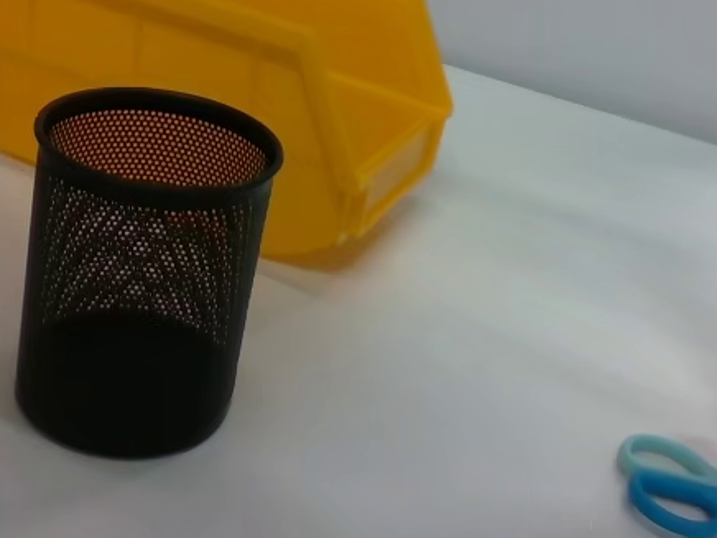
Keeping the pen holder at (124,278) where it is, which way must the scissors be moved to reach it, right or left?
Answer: left
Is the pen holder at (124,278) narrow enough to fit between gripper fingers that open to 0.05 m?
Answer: no
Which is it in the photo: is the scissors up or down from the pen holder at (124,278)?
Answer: down
